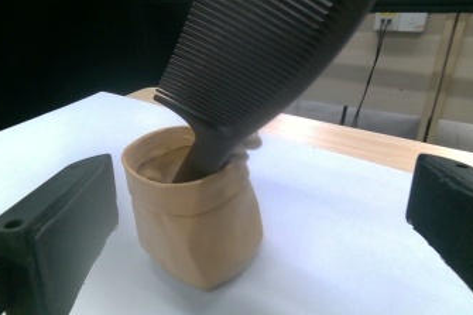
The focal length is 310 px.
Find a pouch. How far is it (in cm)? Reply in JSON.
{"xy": [196, 209], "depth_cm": 15.9}
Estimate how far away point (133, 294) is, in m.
0.188
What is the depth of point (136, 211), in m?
0.183
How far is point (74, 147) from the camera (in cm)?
36.7
